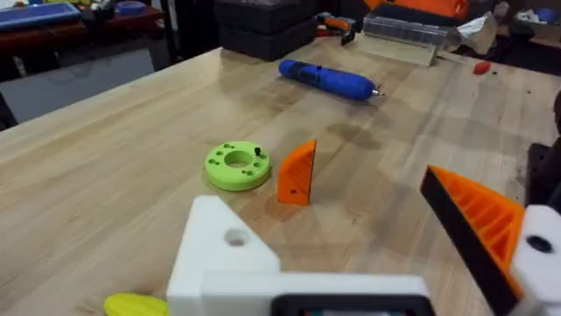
The length of the screwdriver is about 21.6 cm.
